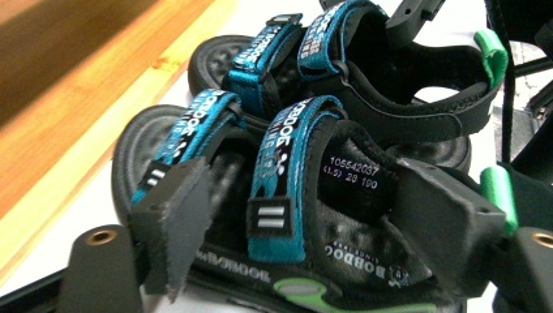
**Question:** Give me the range from the camera to the midfoot strap at (283, 189). A rough figure will do. Tell me briefly.
**Answer:** That's 95 millimeters.

**Question:** how far away is the spot at (60, 137) from the camera in this shot
A rough figure will do. Tell me briefly.
**Answer:** It's about 184 millimeters away.

**Question:** Give the depth of the spot at (271, 184) relative to the camera. A rough figure will do. Tell me briefly.
**Answer:** The camera is 98 millimeters from the spot at (271, 184).

**Question:** From where this photo was taken, how far away is the spot at (39, 39)? A rough figure will do. Tell me briefly.
**Answer:** 234 millimeters from the camera.

**Question:** depth check: the spot at (359, 188) vs the spot at (527, 94), which is farther
Tell me briefly.
**Answer:** The spot at (527, 94), it's more distant.

**Question:** Which one is more in the foreground, the spot at (382, 20) or the spot at (303, 178)? Tell me briefly.
**Answer:** It looks like the spot at (303, 178) is nearer.

**Question:** Tell me how far it is between the midfoot strap at (283, 189) and the spot at (271, 184). A rough figure will do. Tell me briefly.
**Answer:** That's roughly 5 millimeters.

